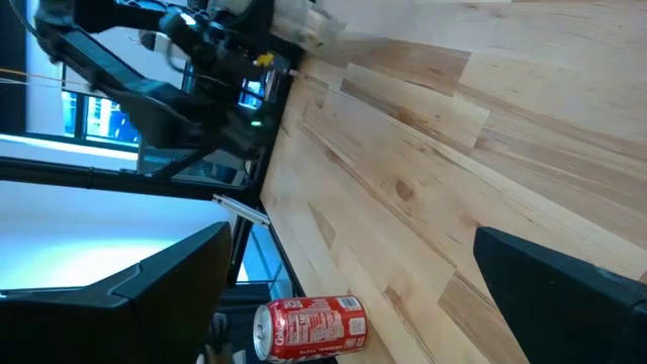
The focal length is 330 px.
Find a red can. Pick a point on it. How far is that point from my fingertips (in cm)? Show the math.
Where the fingertips would meet: at (360, 238), depth: about 10.9 cm
Red can: at (308, 329), depth: about 34.7 cm
Forward = object depth - fingertip depth = 34.7 - 10.9 = 23.8 cm
Right of the fingertips: about -3.1 cm
Down from the fingertips: about 13.7 cm
Distance = sqrt(forward^2 + right^2 + down^2) = sqrt(23.8^2 + (-3.1)^2 + 13.7^2) = 27.6 cm
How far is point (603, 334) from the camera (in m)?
0.064
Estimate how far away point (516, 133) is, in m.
0.260
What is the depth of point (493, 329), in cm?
25.6
